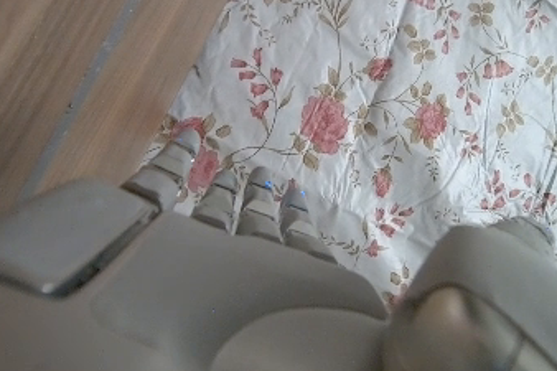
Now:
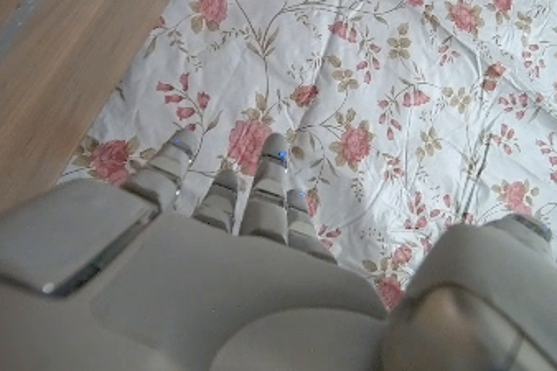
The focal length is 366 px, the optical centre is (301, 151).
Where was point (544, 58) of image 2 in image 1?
out of view
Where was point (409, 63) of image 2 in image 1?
[492, 30]
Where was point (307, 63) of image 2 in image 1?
[381, 34]
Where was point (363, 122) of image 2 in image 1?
[440, 97]
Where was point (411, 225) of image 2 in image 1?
[488, 205]
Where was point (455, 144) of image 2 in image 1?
[539, 119]
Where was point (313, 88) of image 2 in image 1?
[388, 60]
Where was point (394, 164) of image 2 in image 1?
[472, 141]
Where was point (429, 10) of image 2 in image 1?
out of view
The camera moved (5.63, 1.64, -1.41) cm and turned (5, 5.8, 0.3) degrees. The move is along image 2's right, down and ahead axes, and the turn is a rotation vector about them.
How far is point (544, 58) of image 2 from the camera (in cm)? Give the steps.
Same point in image 1: out of view, so can't triangulate
Depth ≈ 75.9 cm
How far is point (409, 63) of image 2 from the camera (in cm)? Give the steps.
Same point in image 1: (492, 30)
Lens distortion: small, but non-square pixels can throw off triangulation
Depth ≈ 67.5 cm
